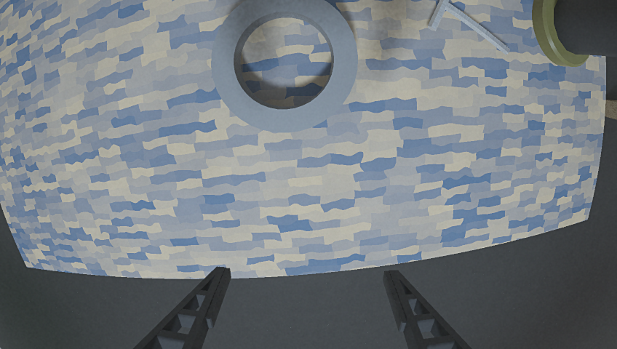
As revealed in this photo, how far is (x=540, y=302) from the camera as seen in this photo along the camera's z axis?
1.491 m

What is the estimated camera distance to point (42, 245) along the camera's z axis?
0.297 meters

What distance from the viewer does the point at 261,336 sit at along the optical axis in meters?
1.497

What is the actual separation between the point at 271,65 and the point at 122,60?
14.5 centimetres

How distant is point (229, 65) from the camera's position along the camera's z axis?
21.1cm

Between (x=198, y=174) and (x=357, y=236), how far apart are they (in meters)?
0.163

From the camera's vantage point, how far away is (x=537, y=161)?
26.0 centimetres

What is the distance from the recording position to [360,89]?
241 millimetres

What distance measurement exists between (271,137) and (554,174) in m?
0.320

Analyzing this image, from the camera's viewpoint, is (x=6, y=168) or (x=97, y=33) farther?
(x=6, y=168)

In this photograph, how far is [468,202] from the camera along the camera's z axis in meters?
0.274

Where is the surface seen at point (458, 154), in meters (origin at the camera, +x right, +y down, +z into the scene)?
(0.143, -0.019, 0.258)

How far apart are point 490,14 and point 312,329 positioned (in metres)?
1.608

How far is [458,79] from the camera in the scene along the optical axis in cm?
23.6

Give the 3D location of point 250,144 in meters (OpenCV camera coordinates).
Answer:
(-0.050, -0.026, 0.256)

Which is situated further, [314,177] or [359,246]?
[359,246]

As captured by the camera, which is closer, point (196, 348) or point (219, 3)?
point (196, 348)
